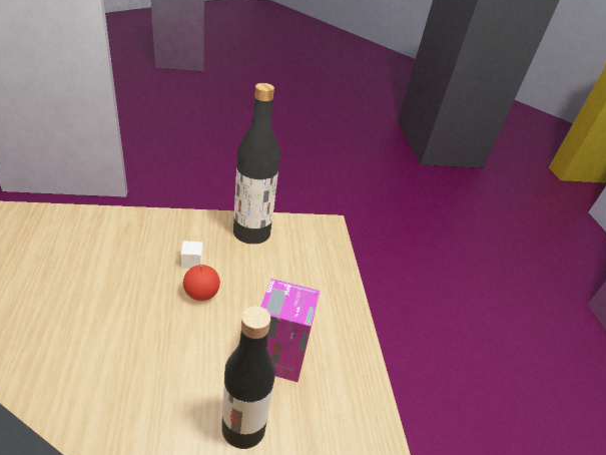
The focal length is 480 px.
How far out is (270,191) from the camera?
871mm

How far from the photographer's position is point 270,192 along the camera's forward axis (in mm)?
872

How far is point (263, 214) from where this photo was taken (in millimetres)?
894

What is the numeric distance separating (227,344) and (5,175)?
1.596 m

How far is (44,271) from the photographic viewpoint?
0.799 meters

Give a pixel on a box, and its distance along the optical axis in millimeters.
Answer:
(288,325), 627 millimeters

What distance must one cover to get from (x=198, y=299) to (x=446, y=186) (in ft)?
6.121

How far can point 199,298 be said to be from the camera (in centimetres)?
77.2

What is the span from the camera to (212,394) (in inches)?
26.14

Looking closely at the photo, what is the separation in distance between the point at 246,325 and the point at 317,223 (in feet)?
1.801

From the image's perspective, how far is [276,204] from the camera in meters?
2.087

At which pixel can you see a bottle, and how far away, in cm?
(256, 172), 83.1 cm

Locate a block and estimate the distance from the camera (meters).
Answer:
[191,254], 0.834 meters

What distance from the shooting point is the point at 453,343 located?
1610mm

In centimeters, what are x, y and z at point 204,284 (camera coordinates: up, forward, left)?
(-9.3, 76.4, 16.1)

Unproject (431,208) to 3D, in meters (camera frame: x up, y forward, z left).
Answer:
(0.081, 2.225, -0.582)
